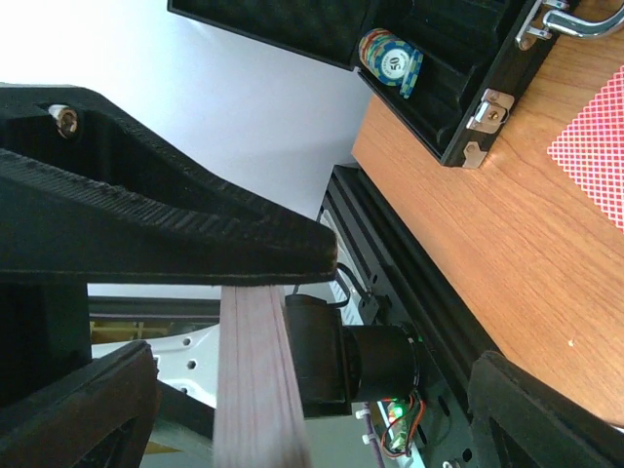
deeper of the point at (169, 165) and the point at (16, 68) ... the point at (16, 68)
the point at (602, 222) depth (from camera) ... 8 inches
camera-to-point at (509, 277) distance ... 10 inches
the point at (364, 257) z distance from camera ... 17 inches
